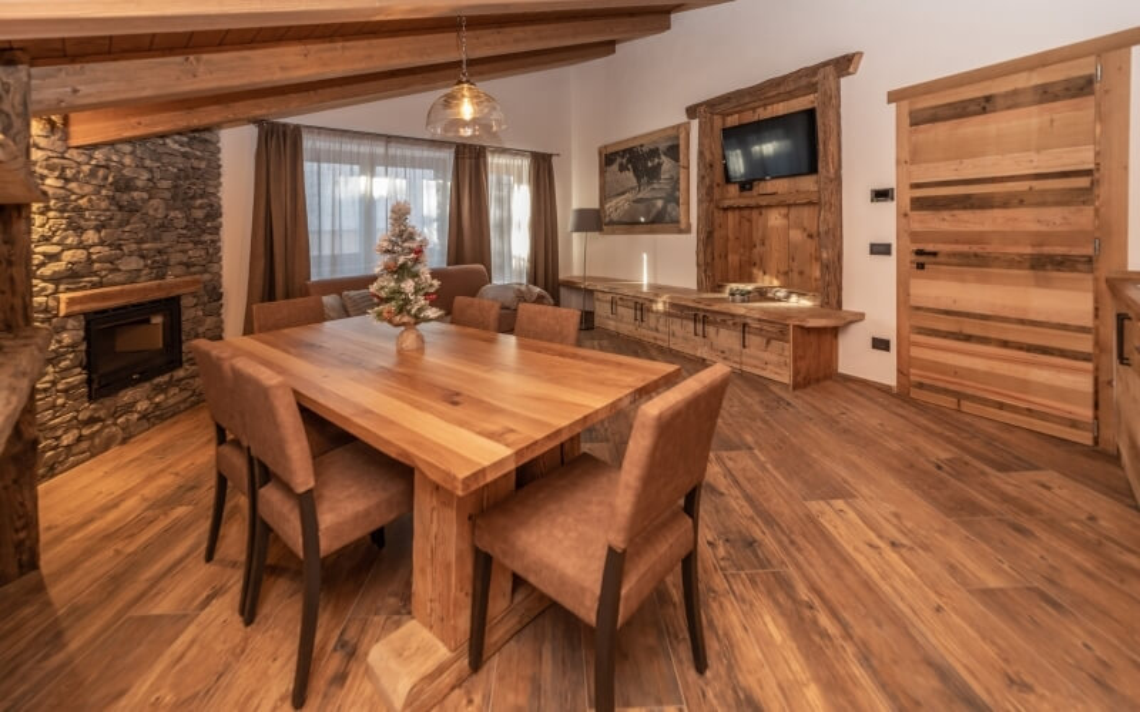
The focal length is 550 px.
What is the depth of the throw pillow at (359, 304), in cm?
480.1
